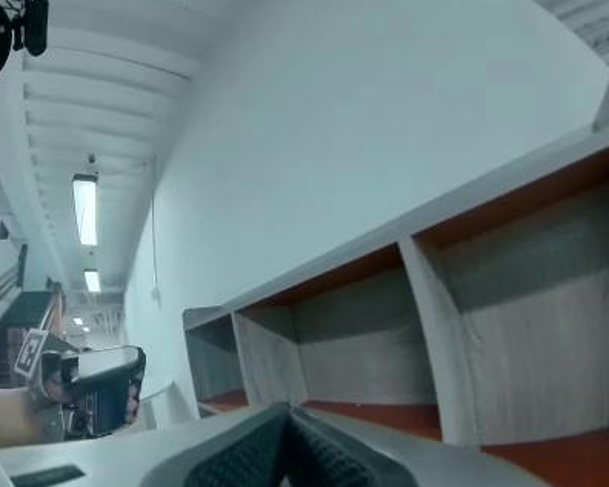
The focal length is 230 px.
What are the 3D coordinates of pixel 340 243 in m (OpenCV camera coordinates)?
(0.062, -0.001, 0.397)

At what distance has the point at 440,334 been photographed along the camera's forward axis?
0.515ft

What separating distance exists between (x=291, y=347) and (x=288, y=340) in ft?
0.053

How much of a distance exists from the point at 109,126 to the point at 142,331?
183.3 cm

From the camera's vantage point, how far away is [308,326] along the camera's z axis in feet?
1.362

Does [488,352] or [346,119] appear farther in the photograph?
[346,119]

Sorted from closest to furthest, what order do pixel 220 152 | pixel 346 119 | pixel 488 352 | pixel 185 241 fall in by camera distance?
1. pixel 488 352
2. pixel 346 119
3. pixel 220 152
4. pixel 185 241

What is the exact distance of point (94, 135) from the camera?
51.82 inches

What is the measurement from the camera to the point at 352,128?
399 millimetres

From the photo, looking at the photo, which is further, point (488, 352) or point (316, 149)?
point (316, 149)

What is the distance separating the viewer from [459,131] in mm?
275

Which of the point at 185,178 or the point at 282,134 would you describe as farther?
the point at 185,178

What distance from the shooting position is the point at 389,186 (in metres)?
0.343

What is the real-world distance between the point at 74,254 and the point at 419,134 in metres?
3.979

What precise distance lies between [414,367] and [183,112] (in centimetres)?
161.8

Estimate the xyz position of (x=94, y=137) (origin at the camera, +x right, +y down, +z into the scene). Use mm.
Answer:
(-1547, -866, 1328)

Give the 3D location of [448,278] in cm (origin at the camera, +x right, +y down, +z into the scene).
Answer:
(16.5, 3.6, 24.3)

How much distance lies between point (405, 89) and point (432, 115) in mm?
72

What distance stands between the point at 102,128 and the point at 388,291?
6.839ft

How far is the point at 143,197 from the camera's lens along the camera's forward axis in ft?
6.572

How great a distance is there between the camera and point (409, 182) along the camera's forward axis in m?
0.321

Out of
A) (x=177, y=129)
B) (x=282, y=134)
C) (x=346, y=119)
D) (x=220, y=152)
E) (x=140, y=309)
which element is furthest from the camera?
(x=140, y=309)

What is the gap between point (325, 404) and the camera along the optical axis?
13.72 inches
